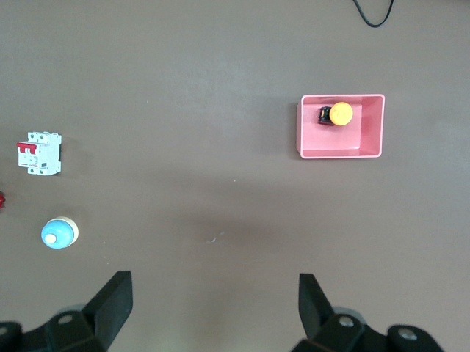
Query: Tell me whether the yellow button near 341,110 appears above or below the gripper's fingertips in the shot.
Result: above
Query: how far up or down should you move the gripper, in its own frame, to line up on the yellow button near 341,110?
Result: up: 13.5cm
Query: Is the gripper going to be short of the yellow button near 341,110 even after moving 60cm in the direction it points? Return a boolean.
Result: false
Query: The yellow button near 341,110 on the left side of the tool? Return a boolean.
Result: false
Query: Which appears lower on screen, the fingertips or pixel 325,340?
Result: pixel 325,340
